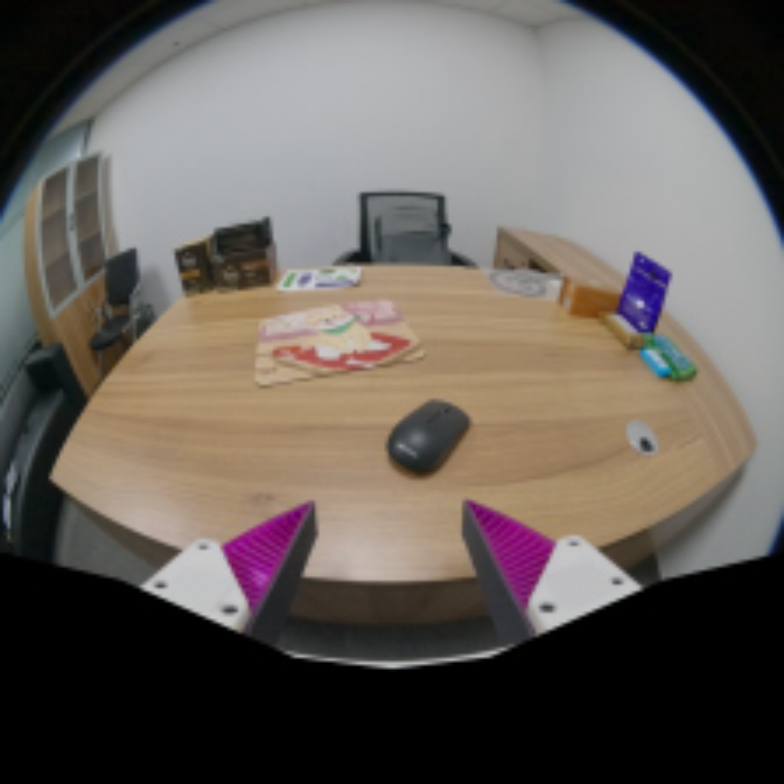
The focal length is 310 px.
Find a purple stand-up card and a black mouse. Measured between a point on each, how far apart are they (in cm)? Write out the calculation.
Purple stand-up card: at (642, 295), depth ≈ 52.6 cm
Black mouse: at (421, 442), depth ≈ 30.3 cm
Difference in the image plane ≈ 64.6 cm
Depth difference = 52.6 − 30.3 = 22.3 cm
Total distance = √(difference in the image plane² + depth difference²) = √(64.6² + 22.3²) = 68.3 cm
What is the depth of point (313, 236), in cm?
170.6
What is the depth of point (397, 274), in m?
0.72
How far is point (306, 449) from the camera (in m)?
0.33
